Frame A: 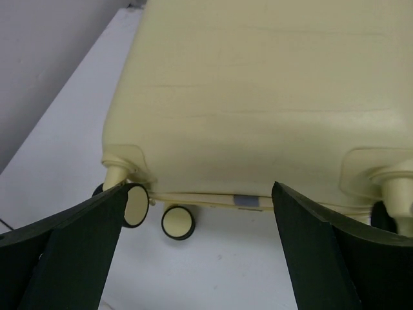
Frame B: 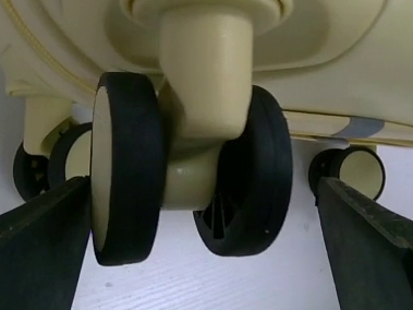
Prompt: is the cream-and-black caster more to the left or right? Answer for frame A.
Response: Left.

